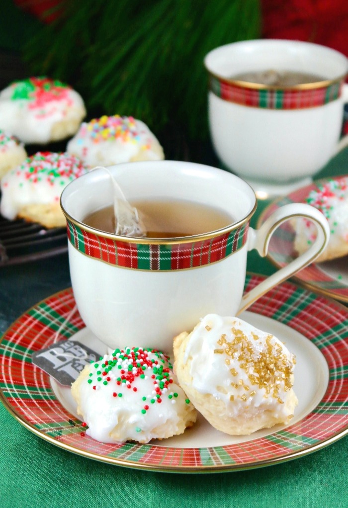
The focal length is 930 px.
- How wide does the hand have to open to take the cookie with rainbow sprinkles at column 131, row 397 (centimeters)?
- 5.0 cm, roughly.
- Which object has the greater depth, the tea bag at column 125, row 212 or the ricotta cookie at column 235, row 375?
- The tea bag, by depth.
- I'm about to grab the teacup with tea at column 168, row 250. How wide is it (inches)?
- Around 3.3 in across.
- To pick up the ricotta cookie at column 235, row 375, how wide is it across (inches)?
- My estimate is 2.2 in.
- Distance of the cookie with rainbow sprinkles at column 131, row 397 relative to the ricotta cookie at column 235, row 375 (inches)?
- 1.7 in
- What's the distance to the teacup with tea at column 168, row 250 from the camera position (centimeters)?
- Close to 38.7 cm.
